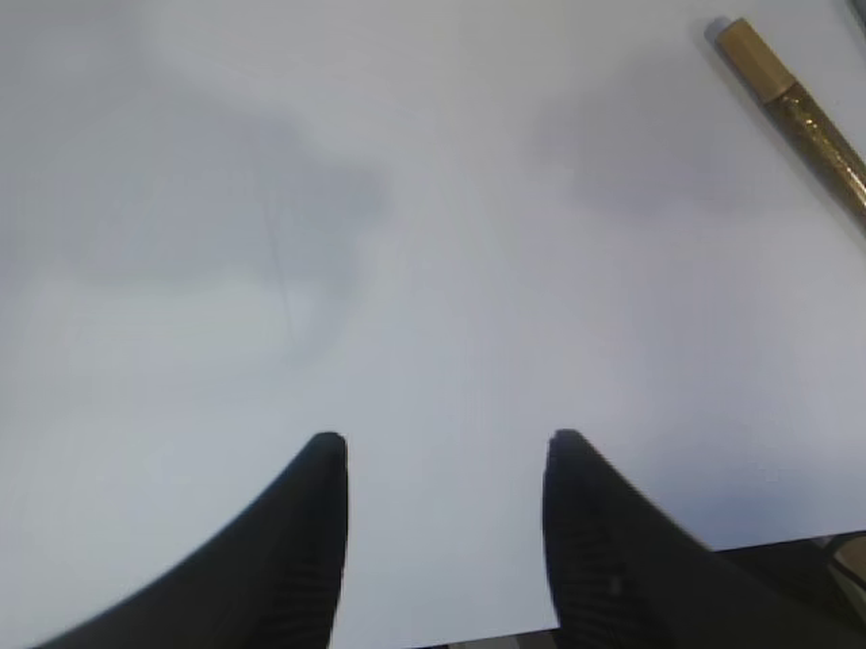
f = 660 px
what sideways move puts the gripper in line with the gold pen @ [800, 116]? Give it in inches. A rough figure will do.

5 right

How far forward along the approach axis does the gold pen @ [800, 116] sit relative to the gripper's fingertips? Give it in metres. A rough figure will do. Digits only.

0.16

